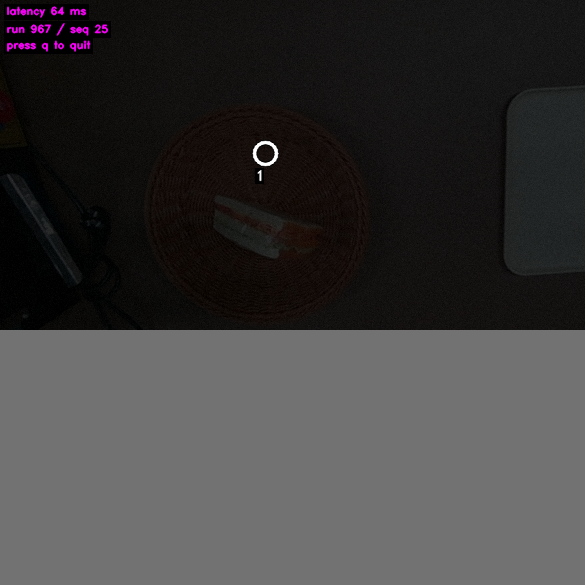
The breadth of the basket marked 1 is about 11.4 inches.
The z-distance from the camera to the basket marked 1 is 23.2 inches.
